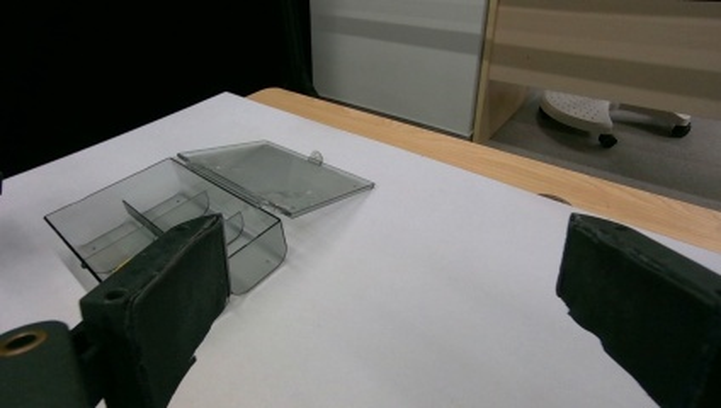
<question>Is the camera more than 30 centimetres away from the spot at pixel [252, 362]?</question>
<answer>No.</answer>
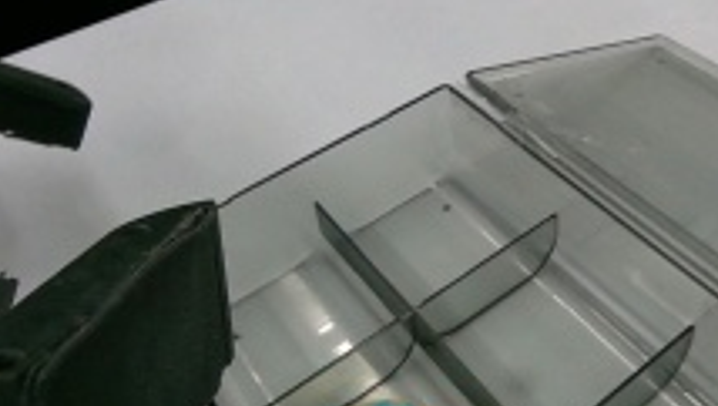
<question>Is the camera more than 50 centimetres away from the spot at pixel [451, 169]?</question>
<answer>No.</answer>
